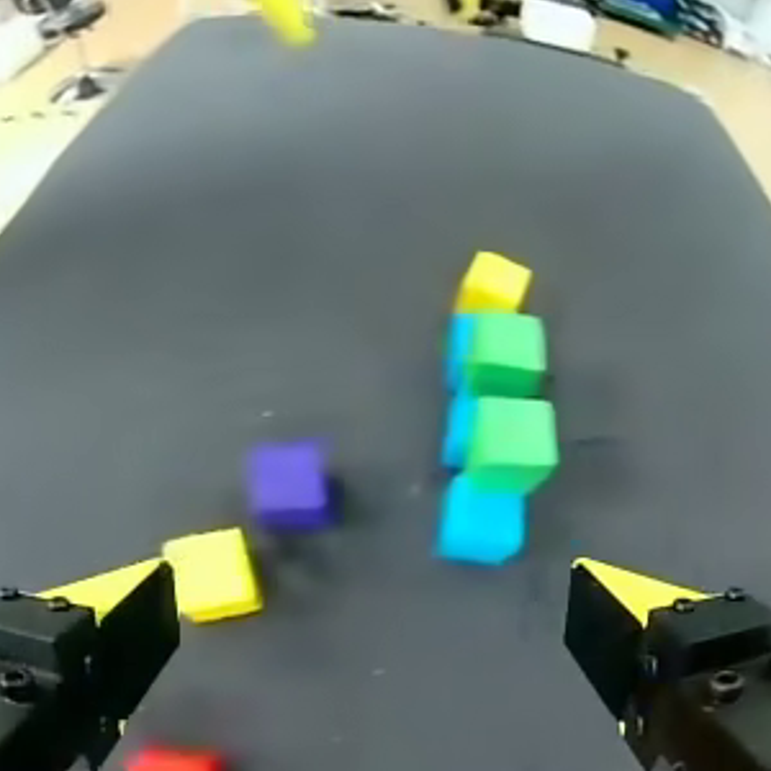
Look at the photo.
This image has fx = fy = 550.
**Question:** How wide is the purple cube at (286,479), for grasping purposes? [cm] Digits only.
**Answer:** 3.4

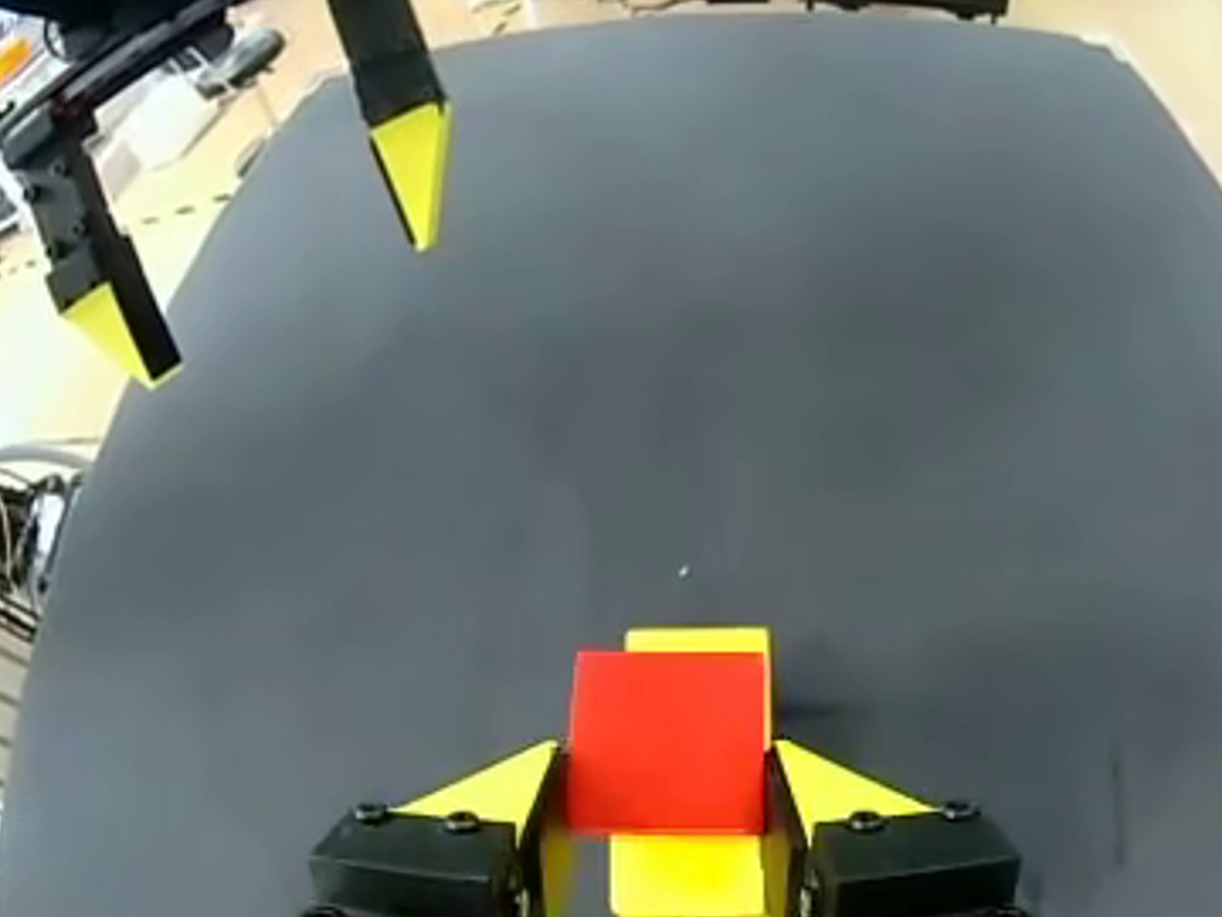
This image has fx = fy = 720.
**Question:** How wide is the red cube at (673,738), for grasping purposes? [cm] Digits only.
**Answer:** 3.2

